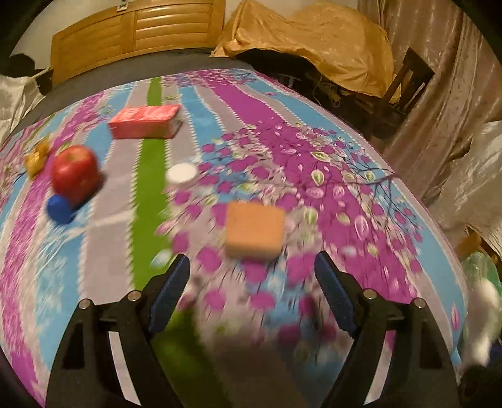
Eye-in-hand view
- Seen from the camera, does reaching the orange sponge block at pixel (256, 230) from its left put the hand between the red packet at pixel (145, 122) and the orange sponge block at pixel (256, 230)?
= yes
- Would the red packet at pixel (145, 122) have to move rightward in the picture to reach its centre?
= yes
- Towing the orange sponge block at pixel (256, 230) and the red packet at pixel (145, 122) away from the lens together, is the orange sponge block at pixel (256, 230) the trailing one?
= yes
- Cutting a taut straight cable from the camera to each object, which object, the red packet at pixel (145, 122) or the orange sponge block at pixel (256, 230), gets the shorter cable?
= the orange sponge block
